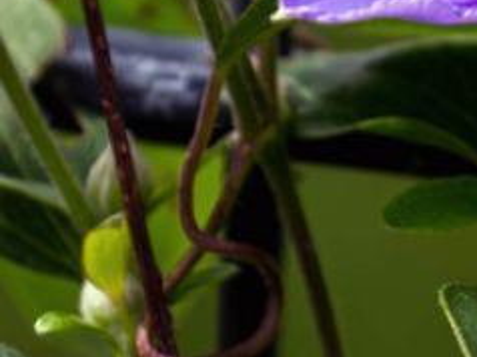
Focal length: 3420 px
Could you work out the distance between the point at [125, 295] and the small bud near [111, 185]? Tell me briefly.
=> About 21 millimeters.
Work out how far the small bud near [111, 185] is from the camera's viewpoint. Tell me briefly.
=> Roughly 559 millimeters from the viewpoint.
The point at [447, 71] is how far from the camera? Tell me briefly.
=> Around 569 millimeters.
